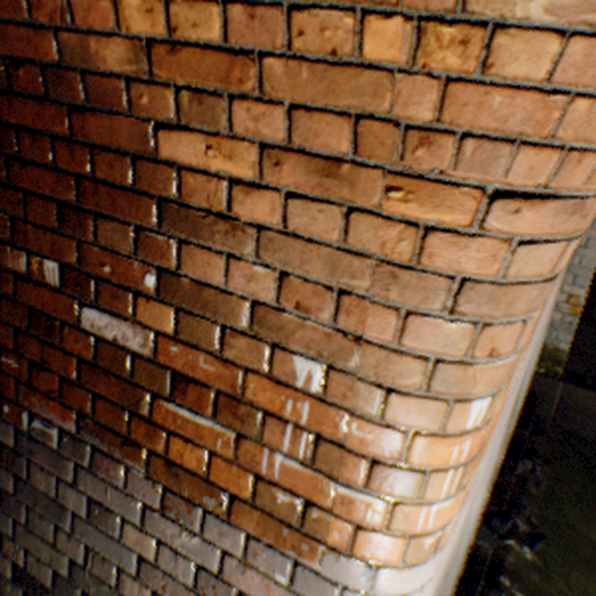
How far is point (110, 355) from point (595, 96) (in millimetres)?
1298

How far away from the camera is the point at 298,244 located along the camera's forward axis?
1355 millimetres

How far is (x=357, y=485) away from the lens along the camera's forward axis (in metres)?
1.52

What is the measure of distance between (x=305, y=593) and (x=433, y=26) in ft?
4.42

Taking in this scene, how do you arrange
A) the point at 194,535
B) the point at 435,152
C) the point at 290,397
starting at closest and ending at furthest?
the point at 435,152, the point at 290,397, the point at 194,535

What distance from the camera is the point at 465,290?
4.20ft

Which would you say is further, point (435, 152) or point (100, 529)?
point (100, 529)

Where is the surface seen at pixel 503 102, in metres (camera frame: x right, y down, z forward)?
(0.32, -0.32, 1.06)

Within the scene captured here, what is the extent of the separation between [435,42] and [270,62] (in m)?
0.31

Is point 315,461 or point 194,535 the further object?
point 194,535

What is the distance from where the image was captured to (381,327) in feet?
4.43

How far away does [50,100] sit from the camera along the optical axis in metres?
1.49

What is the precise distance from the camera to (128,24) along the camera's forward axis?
4.13 ft

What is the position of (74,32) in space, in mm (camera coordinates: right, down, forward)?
(-506, -603, 1334)

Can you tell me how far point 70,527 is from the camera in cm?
206

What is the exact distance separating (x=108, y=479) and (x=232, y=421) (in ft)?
1.79

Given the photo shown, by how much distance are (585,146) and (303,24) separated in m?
0.51

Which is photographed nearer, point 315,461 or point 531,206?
point 531,206

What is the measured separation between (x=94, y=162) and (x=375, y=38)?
0.79m

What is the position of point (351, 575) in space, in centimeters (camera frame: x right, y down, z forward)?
(11, 64, 162)

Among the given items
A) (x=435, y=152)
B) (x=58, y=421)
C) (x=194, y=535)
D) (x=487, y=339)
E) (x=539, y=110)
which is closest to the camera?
(x=539, y=110)

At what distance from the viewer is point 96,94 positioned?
141 cm

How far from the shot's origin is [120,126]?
1.43 meters
